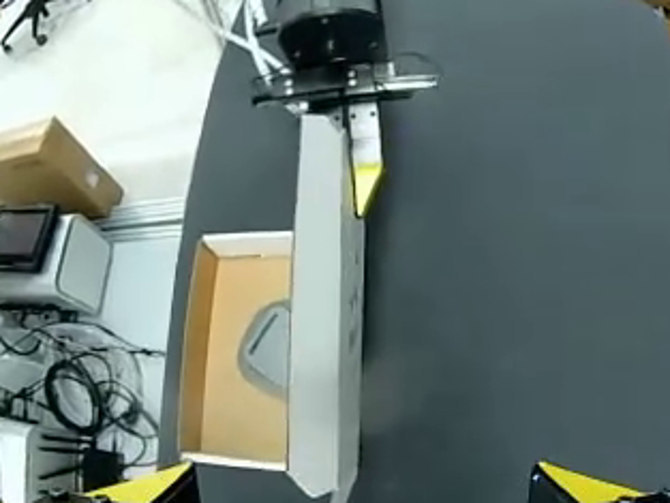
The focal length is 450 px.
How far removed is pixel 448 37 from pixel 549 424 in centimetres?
47.9

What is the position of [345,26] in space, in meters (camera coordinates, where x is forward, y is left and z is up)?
(0.256, -0.004, 0.140)

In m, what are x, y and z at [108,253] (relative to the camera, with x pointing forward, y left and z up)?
(1.215, 0.669, 0.013)

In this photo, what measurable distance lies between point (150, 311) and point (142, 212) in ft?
1.199

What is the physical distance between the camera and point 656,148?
442mm

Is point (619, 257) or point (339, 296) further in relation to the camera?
point (619, 257)

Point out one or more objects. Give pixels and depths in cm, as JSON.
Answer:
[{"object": "lid", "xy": [326, 319], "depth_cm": 20.2}]

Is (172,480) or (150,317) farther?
(150,317)

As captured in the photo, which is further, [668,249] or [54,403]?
[54,403]

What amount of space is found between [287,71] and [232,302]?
0.696 feet

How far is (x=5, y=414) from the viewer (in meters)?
0.990

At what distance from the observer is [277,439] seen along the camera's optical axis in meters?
0.358

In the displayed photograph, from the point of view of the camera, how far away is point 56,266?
990 millimetres

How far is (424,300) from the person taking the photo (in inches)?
15.59

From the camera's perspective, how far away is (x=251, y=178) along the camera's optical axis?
471 millimetres

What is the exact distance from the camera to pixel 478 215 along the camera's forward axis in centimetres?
42.5

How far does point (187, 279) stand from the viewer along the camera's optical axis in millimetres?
432

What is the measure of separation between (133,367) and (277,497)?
35.20 inches
